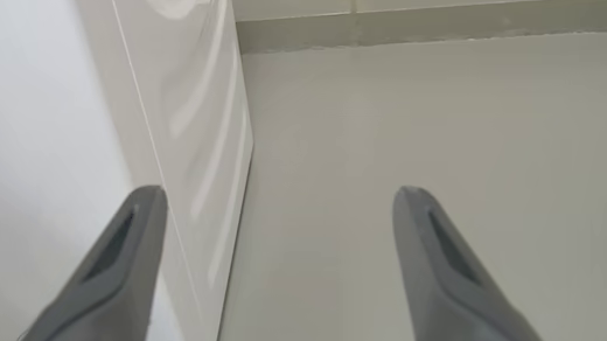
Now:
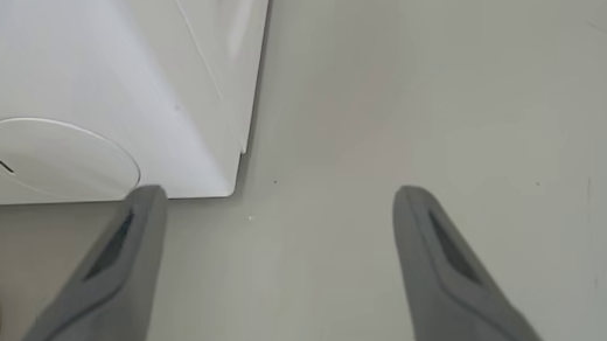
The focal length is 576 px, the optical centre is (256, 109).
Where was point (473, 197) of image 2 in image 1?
out of view
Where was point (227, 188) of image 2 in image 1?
out of view
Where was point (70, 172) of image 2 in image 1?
out of view
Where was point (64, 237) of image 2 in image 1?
out of view
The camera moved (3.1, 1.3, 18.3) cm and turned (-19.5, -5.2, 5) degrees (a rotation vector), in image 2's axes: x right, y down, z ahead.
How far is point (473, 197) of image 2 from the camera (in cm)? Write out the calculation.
Same point in image 1: out of view, so can't triangulate
Estimated depth ≈ 37.9 cm
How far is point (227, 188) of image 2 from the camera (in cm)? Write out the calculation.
Same point in image 1: out of view, so can't triangulate
Estimated depth ≈ 39.9 cm
